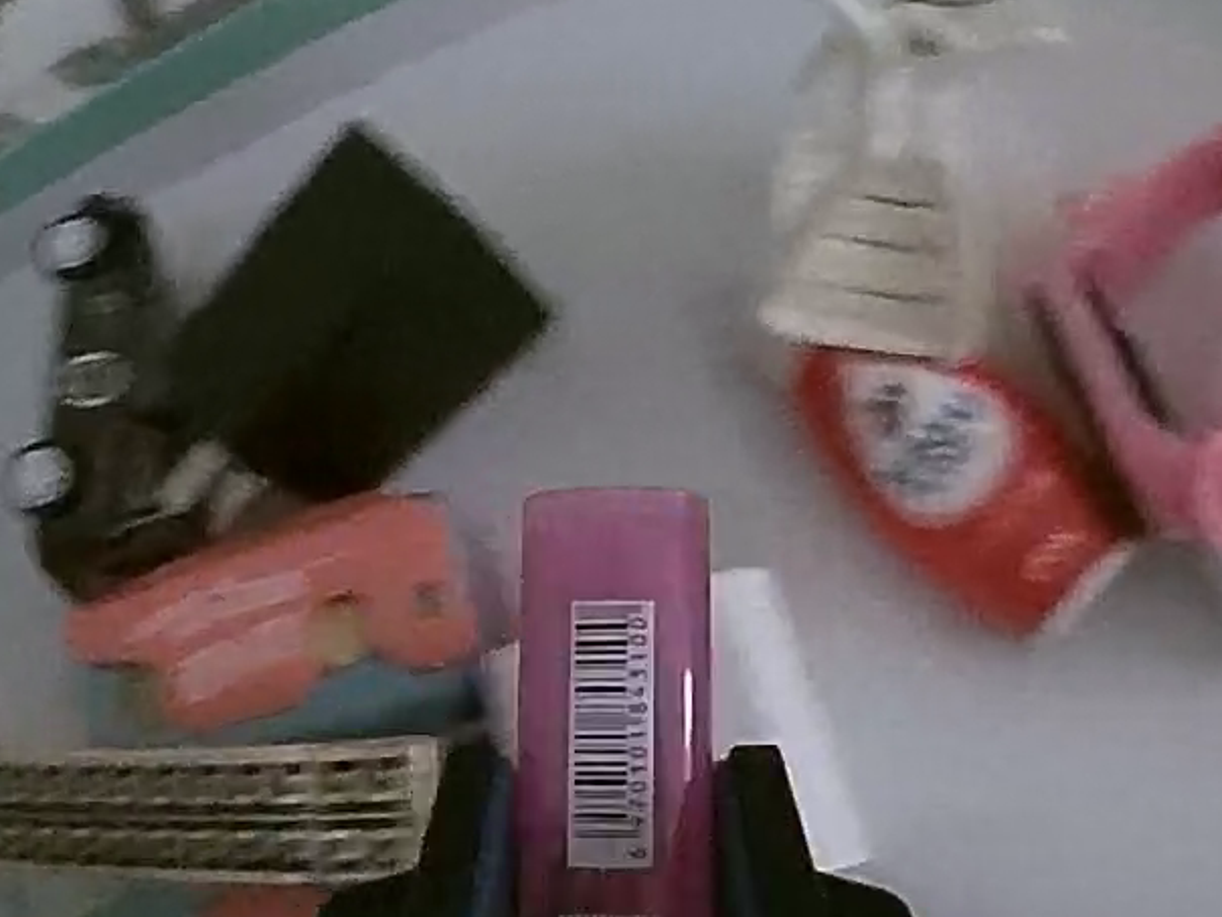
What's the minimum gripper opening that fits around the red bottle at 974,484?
2.8 centimetres
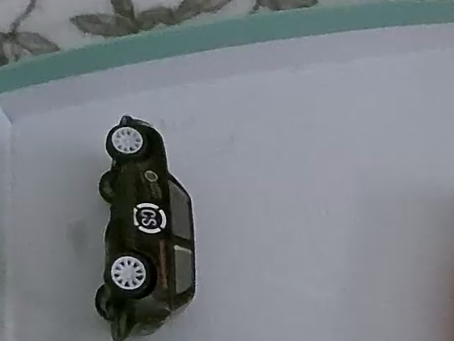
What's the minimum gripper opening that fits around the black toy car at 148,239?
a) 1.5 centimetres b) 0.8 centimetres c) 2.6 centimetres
c
